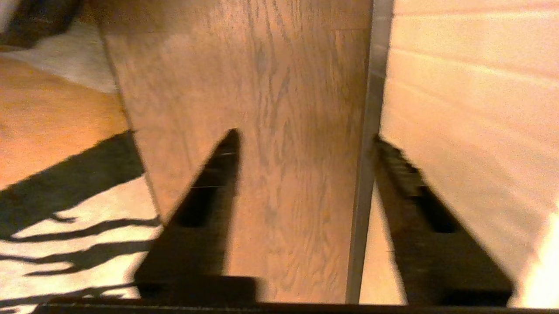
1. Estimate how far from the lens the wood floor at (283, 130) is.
0.503 metres
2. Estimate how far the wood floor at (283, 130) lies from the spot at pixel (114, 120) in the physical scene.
0.284 metres
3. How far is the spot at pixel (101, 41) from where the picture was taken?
0.414 metres
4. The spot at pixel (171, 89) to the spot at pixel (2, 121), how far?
0.274 metres
